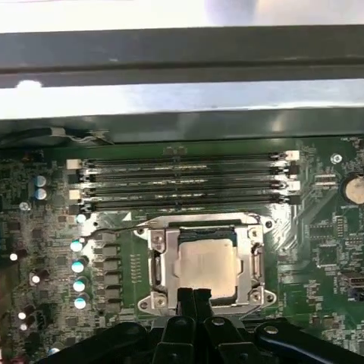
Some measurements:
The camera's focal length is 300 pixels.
Query: So how far away from us is pixel x=221, y=202 in this picture, in mm?
Result: 219 mm.
Query: Tell which is farther away: the cpu cover at x=156, y=266 or pixel x=352, y=72.
Result: The cpu cover at x=156, y=266.
Query: What's the distance to pixel x=300, y=298 from the camera position, in mm?
Result: 228 mm.
Query: Work out how far pixel x=227, y=82 is from the camera's viewpoint. In mm, please.
Result: 69 mm.
Query: What is the depth value of the green motherboard at x=327, y=250, in mm?
Result: 228 mm.
Query: In this image, is pixel x=317, y=204 over 400 mm away from the camera?
Result: No.
